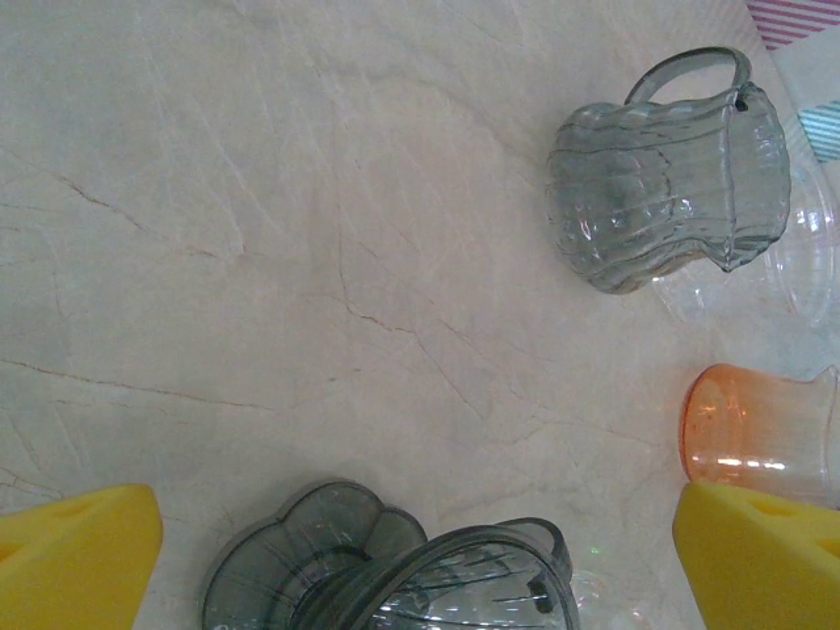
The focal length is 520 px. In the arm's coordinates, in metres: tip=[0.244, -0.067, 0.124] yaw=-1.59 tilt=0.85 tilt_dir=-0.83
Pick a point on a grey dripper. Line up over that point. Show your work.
Grey dripper: pixel (394, 578)
Spot straight below the gripper: (214, 443)
Gap right in the picture ~ 0.015 m
Gap up in the picture ~ -0.024 m
Picture right, in the arm's axes = (cos(yaw), sin(yaw)) = (cos(-1.59), sin(-1.59)) = (-0.019, -1.000)
Picture up, in the arm's axes = (-sin(yaw), cos(yaw)) = (1.000, -0.019)
Move = gap right * picture right + gap up * picture up = 0.015 * (-0.019, -1.000) + (-0.024) * (1.000, -0.019) = (-0.024, -0.015) m
Target = tip + move = (0.244, -0.067) + (-0.024, -0.015) = (0.220, -0.082) m
Length of the move = sqrt((-0.024)**2 + (-0.015)**2) = 0.028 m
Lined up already (within 0.02 m)? 0.028 >= 0.02, so no
